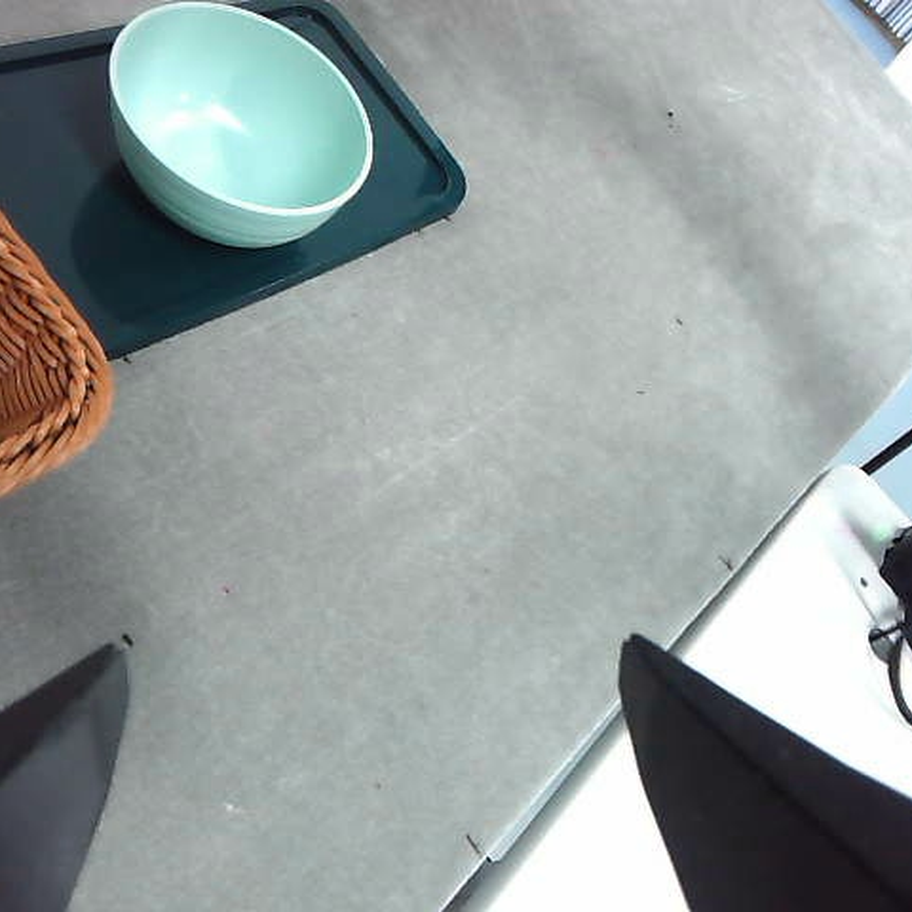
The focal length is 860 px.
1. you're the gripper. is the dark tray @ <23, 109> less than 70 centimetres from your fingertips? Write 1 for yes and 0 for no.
1
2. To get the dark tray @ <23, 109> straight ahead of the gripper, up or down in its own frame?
Up.
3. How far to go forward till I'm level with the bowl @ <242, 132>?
Around 37.3 centimetres.
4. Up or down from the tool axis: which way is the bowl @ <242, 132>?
Up.
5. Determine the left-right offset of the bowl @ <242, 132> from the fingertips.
7.1 centimetres to the left.
